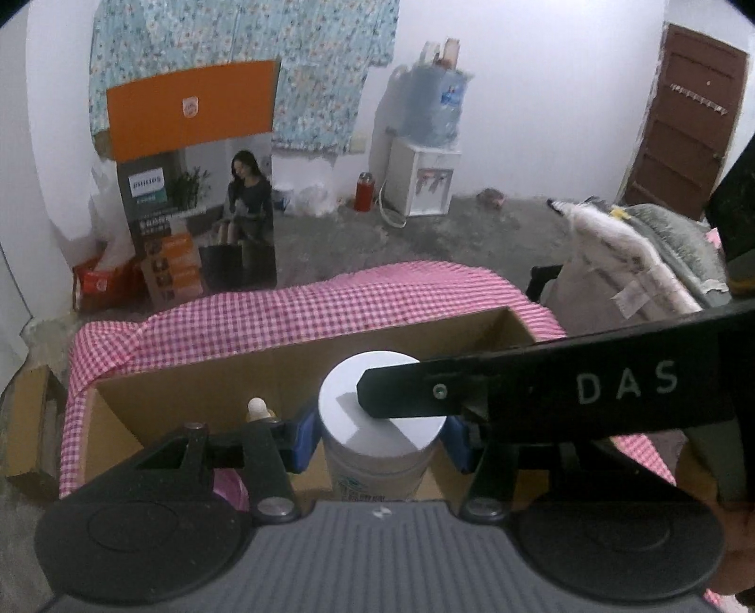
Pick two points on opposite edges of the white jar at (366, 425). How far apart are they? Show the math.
Actual span ≈ 4.4 cm
Edge pixels: (320, 425), (443, 425)
Apparent span = 443 - 320 = 123 px
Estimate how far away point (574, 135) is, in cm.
182.9
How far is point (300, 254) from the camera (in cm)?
129.9
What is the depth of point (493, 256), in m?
1.48
